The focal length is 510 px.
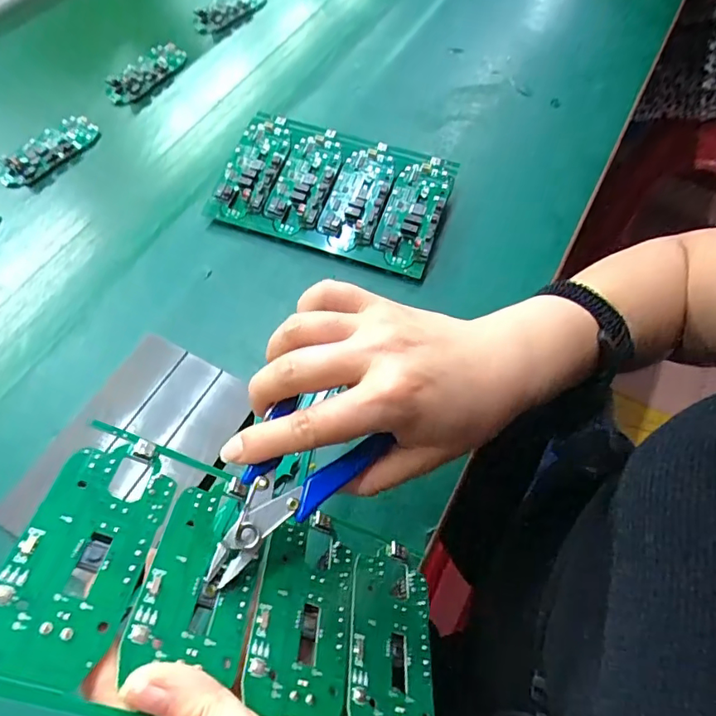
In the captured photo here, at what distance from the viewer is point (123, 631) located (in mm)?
186

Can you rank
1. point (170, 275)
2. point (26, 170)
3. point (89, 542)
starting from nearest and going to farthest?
point (89, 542), point (170, 275), point (26, 170)

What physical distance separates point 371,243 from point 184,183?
194 millimetres

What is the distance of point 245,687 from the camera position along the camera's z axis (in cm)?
19.6

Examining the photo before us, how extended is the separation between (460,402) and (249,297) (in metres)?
0.226

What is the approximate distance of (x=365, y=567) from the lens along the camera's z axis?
0.265 meters

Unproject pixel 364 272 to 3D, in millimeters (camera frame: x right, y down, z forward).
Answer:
(5, -68, 401)

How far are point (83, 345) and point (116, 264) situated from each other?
0.259ft

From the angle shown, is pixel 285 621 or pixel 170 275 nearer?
pixel 285 621

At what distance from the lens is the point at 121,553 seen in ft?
0.670

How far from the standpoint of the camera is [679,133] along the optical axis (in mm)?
893

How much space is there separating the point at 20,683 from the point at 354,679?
0.127 m

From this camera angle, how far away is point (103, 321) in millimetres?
383

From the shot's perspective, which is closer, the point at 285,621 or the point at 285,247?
the point at 285,621

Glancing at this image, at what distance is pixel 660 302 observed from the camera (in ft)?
1.018

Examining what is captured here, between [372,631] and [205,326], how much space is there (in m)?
0.243

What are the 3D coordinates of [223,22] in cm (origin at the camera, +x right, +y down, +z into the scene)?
(-15.3, -38.1, 57.5)

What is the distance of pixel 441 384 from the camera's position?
0.721 feet

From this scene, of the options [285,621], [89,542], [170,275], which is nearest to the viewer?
[89,542]

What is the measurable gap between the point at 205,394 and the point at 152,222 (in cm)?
18.5

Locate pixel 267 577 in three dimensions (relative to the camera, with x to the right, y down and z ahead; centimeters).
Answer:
(-4.1, 10.0, 23.1)

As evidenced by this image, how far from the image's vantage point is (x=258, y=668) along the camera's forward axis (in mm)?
203

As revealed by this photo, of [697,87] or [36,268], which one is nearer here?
[36,268]
